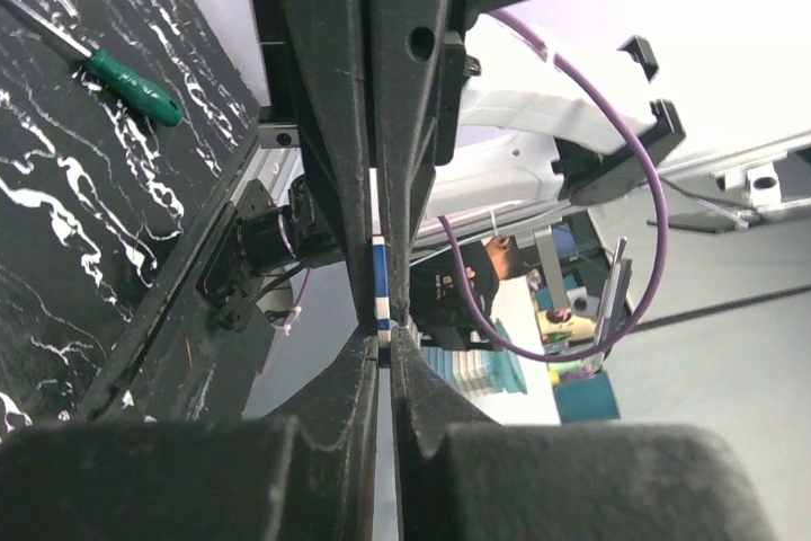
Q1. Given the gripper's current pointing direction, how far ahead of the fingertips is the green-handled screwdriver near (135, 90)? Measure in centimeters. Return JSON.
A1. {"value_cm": 30.4}

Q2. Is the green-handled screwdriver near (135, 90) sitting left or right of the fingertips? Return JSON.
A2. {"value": "left"}

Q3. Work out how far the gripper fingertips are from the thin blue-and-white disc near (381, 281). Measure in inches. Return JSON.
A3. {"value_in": 0.9}

